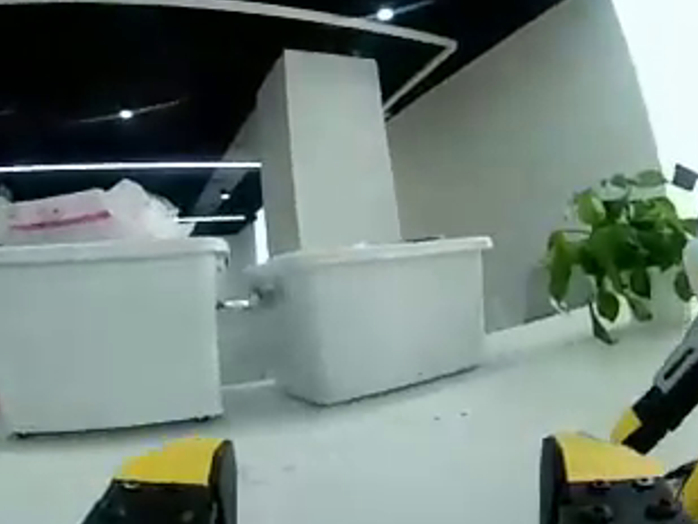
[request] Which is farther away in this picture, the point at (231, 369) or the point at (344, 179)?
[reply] point at (344, 179)
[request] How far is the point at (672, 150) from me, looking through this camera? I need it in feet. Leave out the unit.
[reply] 6.8
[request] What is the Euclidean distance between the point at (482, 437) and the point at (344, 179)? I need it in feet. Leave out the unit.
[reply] 8.7
